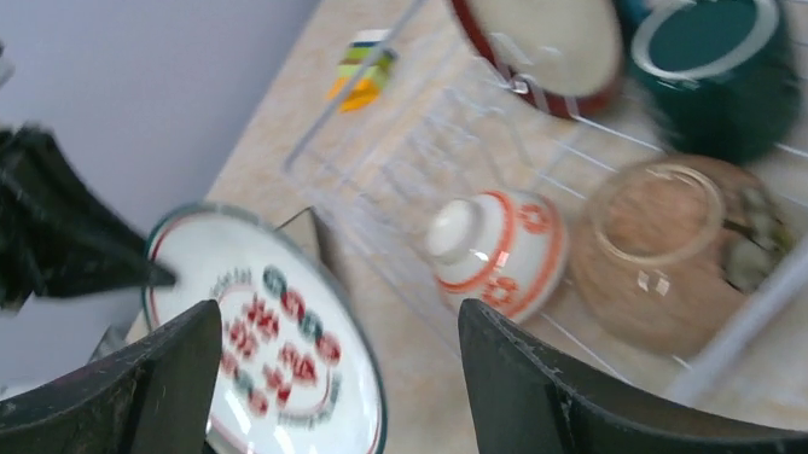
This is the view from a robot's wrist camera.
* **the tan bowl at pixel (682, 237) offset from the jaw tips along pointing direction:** 10.3 centimeters
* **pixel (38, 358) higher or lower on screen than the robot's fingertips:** Lower
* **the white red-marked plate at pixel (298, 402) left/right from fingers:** Left by 2.9 centimeters
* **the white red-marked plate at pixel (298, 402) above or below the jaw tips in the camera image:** Below
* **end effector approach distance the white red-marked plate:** 4.7 centimeters
